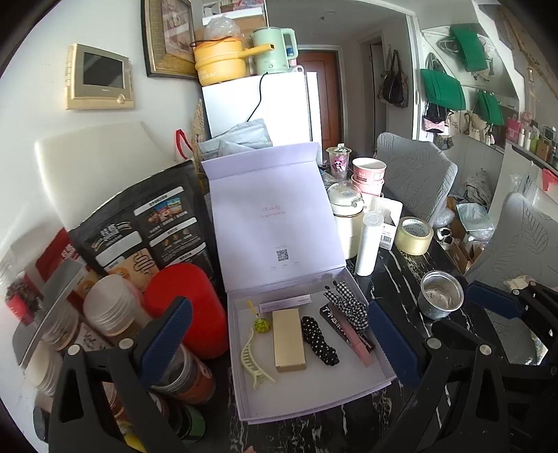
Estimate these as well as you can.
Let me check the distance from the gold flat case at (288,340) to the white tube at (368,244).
0.226 m.
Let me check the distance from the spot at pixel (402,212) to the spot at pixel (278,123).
0.634 m.
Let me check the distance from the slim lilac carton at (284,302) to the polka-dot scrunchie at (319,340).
0.086 m.
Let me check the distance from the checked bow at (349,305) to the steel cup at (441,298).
0.221 m.
